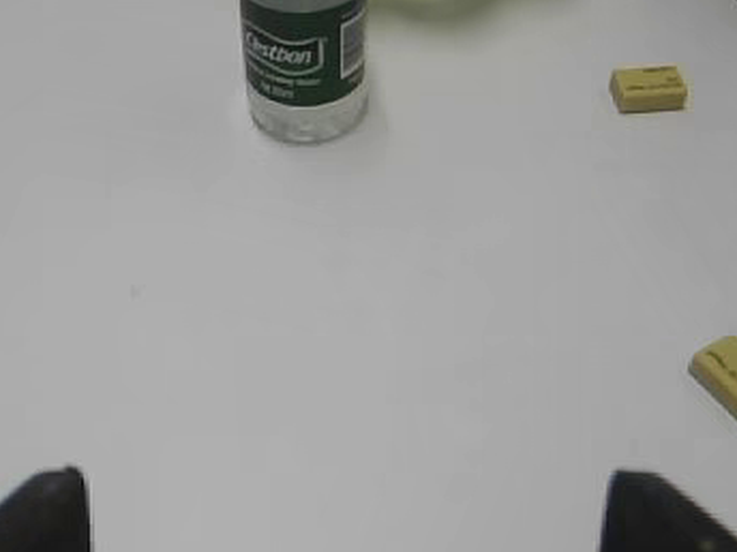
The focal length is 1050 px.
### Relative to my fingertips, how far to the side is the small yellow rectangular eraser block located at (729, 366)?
right by 15.5cm

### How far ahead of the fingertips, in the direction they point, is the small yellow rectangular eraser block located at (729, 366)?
26.6cm

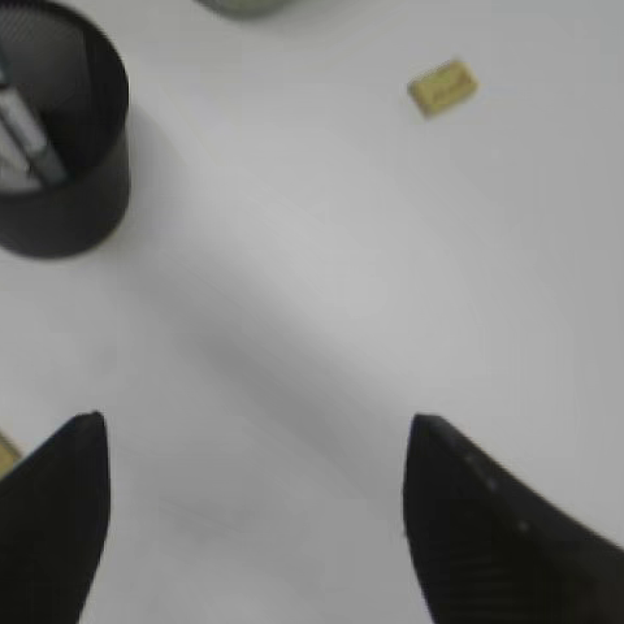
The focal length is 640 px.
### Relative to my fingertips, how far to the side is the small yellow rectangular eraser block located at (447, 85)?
right by 10.4cm

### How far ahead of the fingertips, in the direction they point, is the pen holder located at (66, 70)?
15.3cm

